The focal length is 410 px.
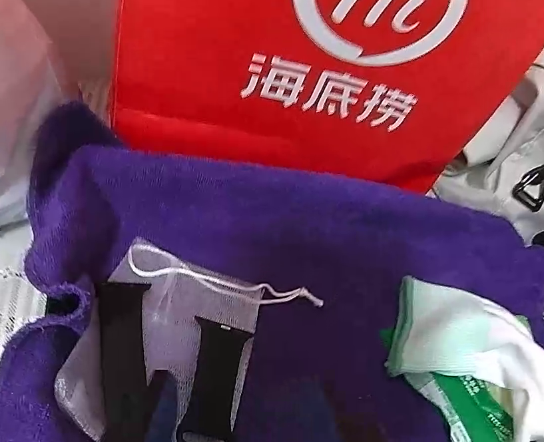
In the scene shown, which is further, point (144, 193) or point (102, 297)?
point (144, 193)

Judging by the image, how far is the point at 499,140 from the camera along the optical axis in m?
0.282

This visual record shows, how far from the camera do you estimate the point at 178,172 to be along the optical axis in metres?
0.221

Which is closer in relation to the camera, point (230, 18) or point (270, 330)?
point (230, 18)

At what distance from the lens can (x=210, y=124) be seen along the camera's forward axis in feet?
0.731

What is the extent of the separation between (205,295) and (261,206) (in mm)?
64

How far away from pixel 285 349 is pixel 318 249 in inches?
2.79

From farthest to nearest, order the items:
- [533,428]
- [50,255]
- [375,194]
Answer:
[375,194] > [533,428] > [50,255]

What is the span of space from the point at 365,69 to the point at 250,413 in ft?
0.597

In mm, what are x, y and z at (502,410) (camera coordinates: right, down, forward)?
(145, 110, 204)

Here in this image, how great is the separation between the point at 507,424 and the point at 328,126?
0.684 feet

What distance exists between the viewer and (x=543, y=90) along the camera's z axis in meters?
0.240

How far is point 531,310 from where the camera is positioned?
26.8cm

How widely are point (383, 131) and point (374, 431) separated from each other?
0.615 ft

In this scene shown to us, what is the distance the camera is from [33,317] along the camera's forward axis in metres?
0.177

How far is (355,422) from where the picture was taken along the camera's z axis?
0.291 ft

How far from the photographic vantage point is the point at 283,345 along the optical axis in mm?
210

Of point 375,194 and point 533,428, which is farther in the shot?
point 375,194

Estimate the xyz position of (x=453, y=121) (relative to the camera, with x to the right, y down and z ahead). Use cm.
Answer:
(11.3, -6.5, 23.4)

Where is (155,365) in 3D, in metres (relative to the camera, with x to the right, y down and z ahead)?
(-0.055, 0.067, 0.179)

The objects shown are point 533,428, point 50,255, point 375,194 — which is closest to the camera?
point 50,255

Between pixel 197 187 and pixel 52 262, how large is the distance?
9.3 cm

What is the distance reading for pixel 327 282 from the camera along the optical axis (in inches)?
9.62
